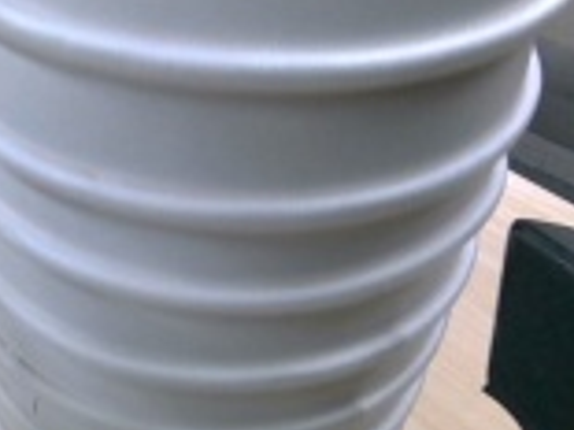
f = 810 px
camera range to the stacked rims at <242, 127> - 8.4cm
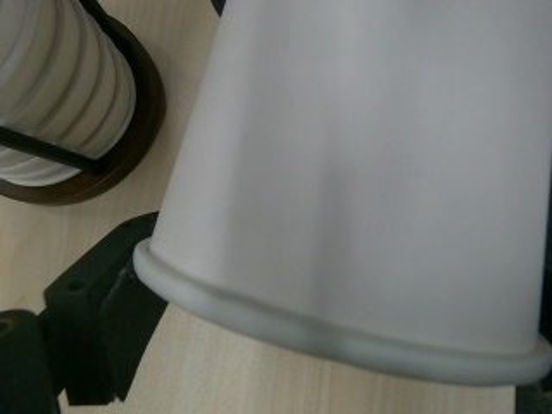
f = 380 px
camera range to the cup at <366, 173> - 5.5cm
